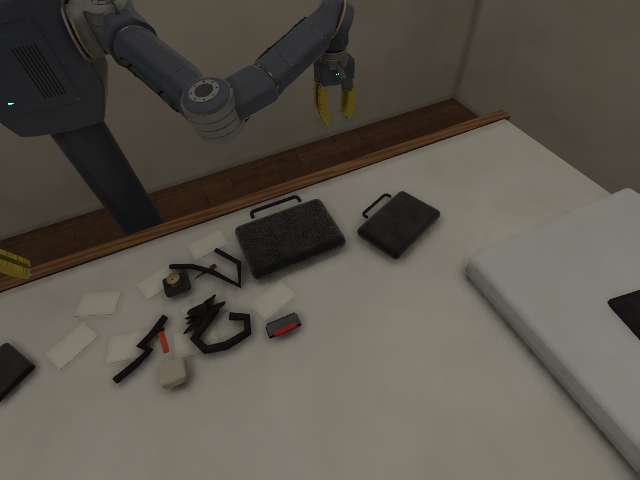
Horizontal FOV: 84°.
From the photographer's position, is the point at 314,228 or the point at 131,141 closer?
the point at 314,228

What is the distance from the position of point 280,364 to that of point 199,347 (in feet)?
0.683

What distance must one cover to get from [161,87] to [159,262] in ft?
1.810

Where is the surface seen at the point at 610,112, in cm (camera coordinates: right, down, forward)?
(152.9, -67.1, 187.5)

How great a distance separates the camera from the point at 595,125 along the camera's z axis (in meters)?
1.968

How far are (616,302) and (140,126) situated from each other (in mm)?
2248

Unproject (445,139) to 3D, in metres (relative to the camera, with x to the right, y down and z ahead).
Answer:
(0.490, -0.392, 1.391)

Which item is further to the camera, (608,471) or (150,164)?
(150,164)

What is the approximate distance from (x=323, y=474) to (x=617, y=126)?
7.235ft

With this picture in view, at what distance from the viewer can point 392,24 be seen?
223.7cm

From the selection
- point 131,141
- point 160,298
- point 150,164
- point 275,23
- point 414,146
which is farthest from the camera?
point 150,164

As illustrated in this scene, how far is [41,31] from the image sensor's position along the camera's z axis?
80.5cm

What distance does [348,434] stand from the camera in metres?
0.772

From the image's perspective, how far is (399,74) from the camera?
252.8 centimetres

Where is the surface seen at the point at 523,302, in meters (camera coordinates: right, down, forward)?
(0.493, 0.151, 0.863)

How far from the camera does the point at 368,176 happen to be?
128.1 centimetres

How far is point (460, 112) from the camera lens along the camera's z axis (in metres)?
2.777

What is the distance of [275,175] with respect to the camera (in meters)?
2.423

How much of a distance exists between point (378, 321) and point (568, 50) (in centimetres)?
202.5

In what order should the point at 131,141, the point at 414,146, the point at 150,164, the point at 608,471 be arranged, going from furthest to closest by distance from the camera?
1. the point at 150,164
2. the point at 131,141
3. the point at 414,146
4. the point at 608,471

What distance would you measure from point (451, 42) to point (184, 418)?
277.5cm

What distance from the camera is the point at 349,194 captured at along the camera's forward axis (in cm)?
122.8

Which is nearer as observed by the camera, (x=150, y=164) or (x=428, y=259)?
(x=428, y=259)
